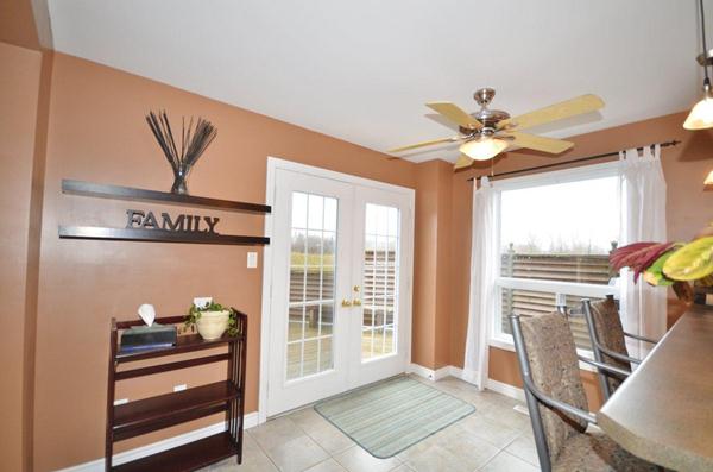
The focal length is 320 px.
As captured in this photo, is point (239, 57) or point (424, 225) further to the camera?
point (424, 225)

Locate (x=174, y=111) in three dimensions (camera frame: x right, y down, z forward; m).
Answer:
(-1.31, -0.90, 2.29)

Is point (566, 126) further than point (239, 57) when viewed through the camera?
Yes

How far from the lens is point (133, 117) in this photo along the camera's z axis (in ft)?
6.97

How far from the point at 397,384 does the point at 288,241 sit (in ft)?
6.55

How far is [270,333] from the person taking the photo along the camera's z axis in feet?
8.84

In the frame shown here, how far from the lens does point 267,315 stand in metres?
2.69

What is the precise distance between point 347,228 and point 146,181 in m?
1.74

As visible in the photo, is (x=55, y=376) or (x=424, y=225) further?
(x=424, y=225)

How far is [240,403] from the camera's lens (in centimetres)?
219

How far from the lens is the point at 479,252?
348 cm

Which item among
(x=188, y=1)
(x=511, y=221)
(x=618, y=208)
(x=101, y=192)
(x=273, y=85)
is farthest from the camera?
(x=511, y=221)

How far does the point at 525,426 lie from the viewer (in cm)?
268

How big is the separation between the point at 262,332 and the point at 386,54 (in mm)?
2246

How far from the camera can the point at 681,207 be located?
240cm

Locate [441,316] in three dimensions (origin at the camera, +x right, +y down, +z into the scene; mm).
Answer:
(995, 946, 3723)

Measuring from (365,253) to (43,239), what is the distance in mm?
2480

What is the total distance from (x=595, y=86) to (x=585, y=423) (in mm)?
2041

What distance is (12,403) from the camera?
142 centimetres

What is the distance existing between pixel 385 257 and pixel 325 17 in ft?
8.15

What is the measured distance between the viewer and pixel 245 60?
1942mm

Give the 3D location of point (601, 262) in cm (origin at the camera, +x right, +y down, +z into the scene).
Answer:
(218, 23, 282)

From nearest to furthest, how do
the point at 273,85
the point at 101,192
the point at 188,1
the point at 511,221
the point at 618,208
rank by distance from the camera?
the point at 188,1 → the point at 101,192 → the point at 273,85 → the point at 618,208 → the point at 511,221
